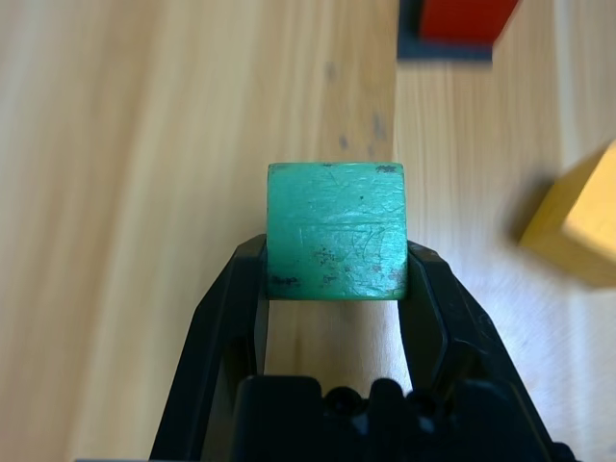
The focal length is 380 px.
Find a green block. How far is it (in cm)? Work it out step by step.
Pixel: (334, 232)
Endpoints: (267, 230), (406, 230)
Size in pixels = 406 − 267 = 139 px
Physical size ≈ 3.9 cm
Distance from the camera = focal length × physical size / size in pixels = 380 × 3.9 / 139 = 10.7 cm
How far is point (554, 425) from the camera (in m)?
0.151
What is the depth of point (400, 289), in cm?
10.3
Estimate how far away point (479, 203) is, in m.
0.177
